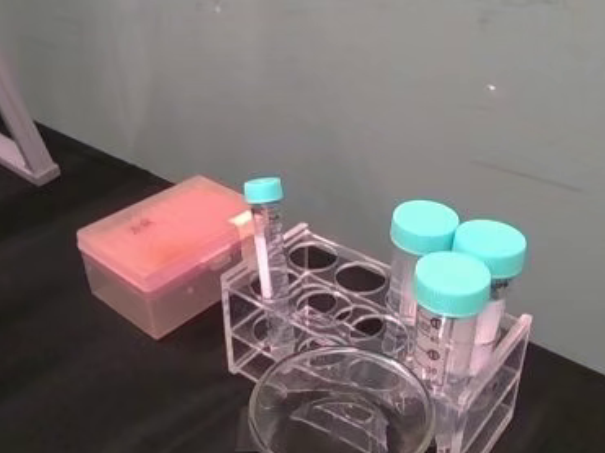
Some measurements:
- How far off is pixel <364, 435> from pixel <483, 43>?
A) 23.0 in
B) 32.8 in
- A
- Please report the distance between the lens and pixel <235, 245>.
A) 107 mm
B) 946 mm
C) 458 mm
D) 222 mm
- C
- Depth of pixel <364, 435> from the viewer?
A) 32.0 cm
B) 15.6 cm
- B
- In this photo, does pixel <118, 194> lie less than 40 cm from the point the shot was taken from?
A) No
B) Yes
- A
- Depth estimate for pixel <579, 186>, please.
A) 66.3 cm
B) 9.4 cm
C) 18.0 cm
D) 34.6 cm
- A
